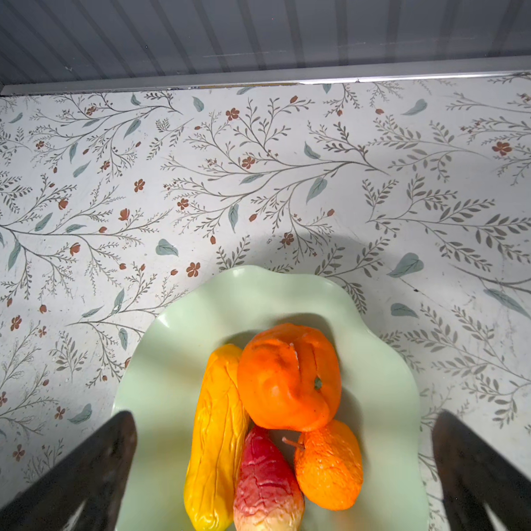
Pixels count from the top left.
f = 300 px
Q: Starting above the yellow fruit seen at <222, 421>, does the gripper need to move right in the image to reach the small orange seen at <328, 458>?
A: Yes
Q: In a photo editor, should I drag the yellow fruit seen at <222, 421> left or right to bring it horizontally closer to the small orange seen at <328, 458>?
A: Right
